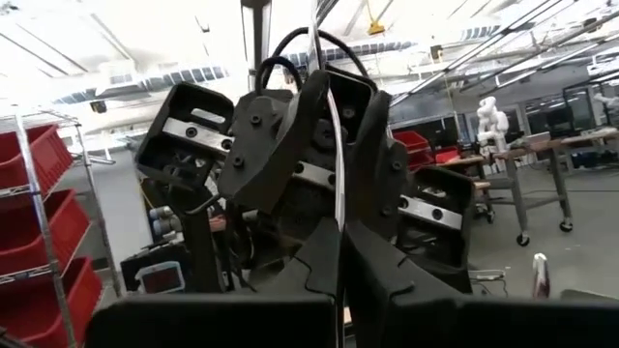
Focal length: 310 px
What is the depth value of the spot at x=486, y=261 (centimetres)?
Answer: 300.1 centimetres
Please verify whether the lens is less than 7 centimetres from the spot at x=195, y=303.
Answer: yes
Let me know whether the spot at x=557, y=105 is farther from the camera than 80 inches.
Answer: yes
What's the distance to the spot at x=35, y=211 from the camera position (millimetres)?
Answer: 1246 millimetres
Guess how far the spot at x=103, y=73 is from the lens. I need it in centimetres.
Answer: 320.7 centimetres
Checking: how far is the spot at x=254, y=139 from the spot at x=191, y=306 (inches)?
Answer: 5.1 inches
